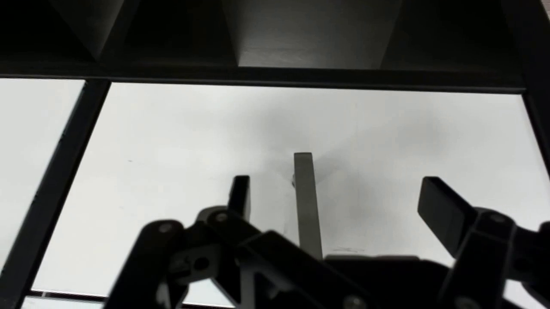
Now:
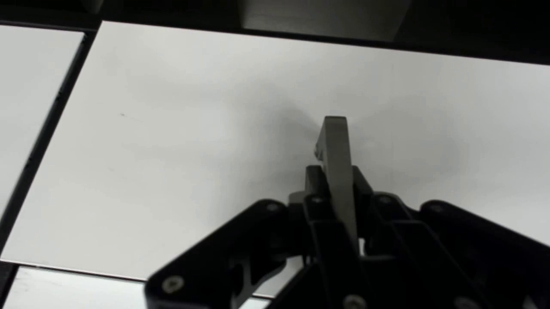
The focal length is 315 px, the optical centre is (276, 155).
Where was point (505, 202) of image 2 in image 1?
hidden
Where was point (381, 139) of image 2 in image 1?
[357, 159]
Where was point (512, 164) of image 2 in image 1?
[481, 174]
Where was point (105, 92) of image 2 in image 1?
[105, 131]
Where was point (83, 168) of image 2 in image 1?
[84, 201]
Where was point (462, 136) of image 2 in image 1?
[432, 151]
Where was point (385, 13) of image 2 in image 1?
[371, 39]
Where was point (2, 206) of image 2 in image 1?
[12, 240]
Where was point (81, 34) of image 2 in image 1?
[83, 81]
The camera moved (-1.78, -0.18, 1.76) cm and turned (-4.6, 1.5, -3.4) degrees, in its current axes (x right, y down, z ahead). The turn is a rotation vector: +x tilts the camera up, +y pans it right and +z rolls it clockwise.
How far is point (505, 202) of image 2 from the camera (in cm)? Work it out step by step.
Same point in image 1: hidden, so can't triangulate
Estimated depth ≈ 19.4 cm
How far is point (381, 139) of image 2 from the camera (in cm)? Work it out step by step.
Same point in image 1: (357, 159)
Lens distortion: small
With the camera's turn undone = (357, 159) rotated by (4.6, -1.5, 3.4) degrees = (349, 138)
Disparity in x = 349 - 381 = -32 px
Pixels from centre = 349 - 276 = 73 px
Depth = (focal length · move right - pixels from centre · move ahead) / disparity = (315 · (-1.78) - 73 · 1.76) / (-32) = (-560.7 - 128.48) / (-32) = -689.18 / (-32) = 21.5 cm
